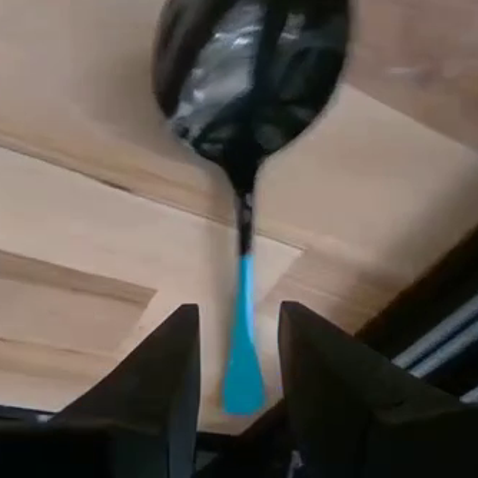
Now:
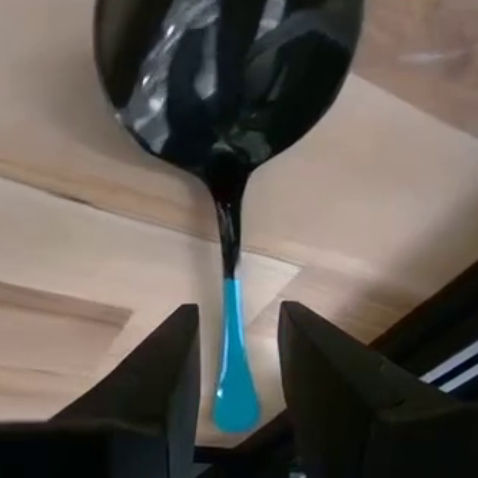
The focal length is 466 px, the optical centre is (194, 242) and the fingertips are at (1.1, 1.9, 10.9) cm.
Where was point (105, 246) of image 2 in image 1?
[137, 229]
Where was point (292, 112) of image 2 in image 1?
[299, 110]
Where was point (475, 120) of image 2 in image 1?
[446, 123]
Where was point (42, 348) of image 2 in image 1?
[71, 326]
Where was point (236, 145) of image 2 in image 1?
[253, 137]
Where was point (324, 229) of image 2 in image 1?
[322, 214]
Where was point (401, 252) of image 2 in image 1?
[389, 237]
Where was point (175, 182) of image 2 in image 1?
[200, 172]
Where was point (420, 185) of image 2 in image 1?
[403, 176]
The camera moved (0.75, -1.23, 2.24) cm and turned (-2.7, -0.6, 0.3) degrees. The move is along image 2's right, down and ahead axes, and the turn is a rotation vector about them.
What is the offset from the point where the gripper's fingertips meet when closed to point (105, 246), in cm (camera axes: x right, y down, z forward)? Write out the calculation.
Match in image 1: (137, 229)
Lens distortion: small
Corrected for the turn = (137, 229) rotated by (2.7, 0.6, -0.3) degrees = (142, 207)
Shift in y = 207 - 246 = -39 px
Pixels from centre = 207 - 242 = -35 px
Depth = (focal length × move down - pixels from centre × move ahead) / shift = (466 × (-1.23) - (-35) × 2.24) / (-39) = (-573.18 - (-78.4)) / (-39) = -494.78 / (-39) = 12.7 cm
Right of the camera = (x - centre x) × depth / focal length = (105 - 194) × 12.7 / 466 = -2.4 cm
Down from the camera = (y - centre y) × depth / focal length = (246 - 242) × 12.7 / 466 = 0.1 cm
From the fingertips = (right, down, depth) - fingertips = (-2.4, 0.1, 12.7) - (1.1, 1.9, 10.9) = (-3.5, -1.8, 1.8) cm
Between the fingers? no
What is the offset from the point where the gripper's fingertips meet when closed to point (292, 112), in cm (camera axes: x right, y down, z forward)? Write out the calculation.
Match in image 1: (299, 110)
Lens distortion: small
Corrected for the turn = (299, 110) rotated by (2.7, 0.6, -0.3) degrees = (305, 85)
Shift in y = 85 - 112 = -27 px
Pixels from centre = 85 - 242 = -157 px
Depth = (focal length × move down - pixels from centre × move ahead) / shift = (466 × (-1.23) - (-157) × 2.24) / (-27) = (-573.18 - (-351.68)) / (-27) = -221.5 / (-27) = 8.2 cm
Right of the camera = (x - centre x) × depth / focal length = (292 - 194) × 8.2 / 466 = 1.7 cm
Down from the camera = (y - centre y) × depth / focal length = (112 - 242) × 8.2 / 466 = -2.3 cm
From the fingertips = (right, down, depth) - fingertips = (1.7, -2.3, 8.2) - (1.1, 1.9, 10.9) = (0.6, -4.2, -2.7) cm
Between the fingers? no
